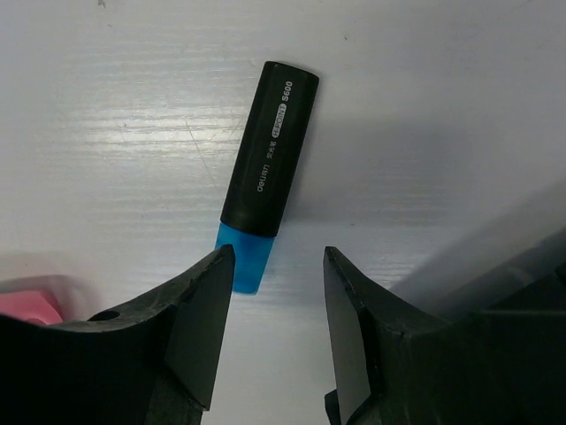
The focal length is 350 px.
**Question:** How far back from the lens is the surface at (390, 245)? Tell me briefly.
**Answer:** It's roughly 17 cm from the lens.

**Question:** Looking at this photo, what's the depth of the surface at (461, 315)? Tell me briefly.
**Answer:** I'd estimate 18 cm.

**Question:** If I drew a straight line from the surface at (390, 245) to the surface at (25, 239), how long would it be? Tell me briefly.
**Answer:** Just about 19 cm.

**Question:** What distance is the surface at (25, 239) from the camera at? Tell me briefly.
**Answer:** Close to 18 cm.

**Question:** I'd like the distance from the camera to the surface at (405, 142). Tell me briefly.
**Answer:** It's 16 cm away.

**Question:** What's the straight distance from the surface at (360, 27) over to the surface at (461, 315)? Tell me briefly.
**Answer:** roughly 15 cm

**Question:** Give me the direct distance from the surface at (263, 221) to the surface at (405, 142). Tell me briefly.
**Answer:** Roughly 7 cm.

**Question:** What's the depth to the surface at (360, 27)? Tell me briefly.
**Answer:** The depth is 14 cm.

